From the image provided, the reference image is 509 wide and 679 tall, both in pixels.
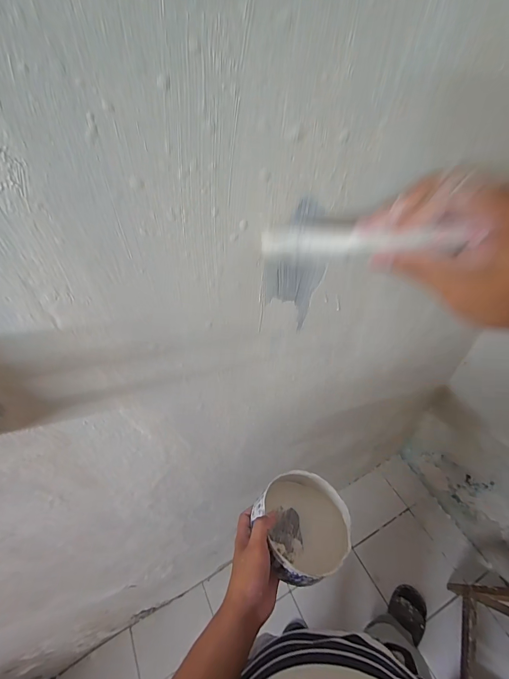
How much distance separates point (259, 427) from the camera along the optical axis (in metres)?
0.580

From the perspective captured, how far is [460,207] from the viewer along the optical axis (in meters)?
0.192

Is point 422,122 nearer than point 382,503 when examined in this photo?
Yes

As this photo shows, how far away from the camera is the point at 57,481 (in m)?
0.394

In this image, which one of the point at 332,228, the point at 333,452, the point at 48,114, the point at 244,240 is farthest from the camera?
the point at 333,452

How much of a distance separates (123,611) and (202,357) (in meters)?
1.138

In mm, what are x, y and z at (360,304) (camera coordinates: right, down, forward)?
(153, -51, 461)

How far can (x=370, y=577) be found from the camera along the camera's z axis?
1237 millimetres

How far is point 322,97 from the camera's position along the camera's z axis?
0.791ft

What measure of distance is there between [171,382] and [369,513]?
1.364 m

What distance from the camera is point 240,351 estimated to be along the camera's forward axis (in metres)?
0.401

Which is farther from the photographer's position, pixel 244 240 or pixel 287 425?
pixel 287 425

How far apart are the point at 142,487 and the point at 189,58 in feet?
1.761

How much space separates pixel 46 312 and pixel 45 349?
4.1cm

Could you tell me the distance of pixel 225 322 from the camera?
1.153 feet

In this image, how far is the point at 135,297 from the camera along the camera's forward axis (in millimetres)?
278

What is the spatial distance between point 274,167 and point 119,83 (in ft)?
0.400

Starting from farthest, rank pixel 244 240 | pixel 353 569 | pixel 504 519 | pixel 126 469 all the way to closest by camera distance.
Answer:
pixel 353 569 → pixel 504 519 → pixel 126 469 → pixel 244 240

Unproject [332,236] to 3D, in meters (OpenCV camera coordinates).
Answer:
(0.085, -0.111, 0.346)

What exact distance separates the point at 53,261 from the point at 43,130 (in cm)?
8.1

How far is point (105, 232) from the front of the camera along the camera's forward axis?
0.755ft

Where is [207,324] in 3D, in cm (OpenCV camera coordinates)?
(-5.0, -1.6, 34.0)

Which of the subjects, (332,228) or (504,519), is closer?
(332,228)
